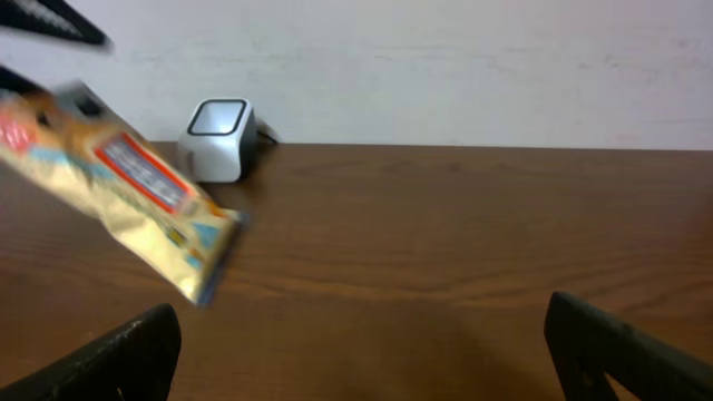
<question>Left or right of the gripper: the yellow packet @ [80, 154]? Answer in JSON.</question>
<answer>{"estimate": "left"}</answer>
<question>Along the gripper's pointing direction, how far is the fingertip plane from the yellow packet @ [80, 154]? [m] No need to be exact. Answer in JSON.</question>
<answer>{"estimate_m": 0.21}</answer>
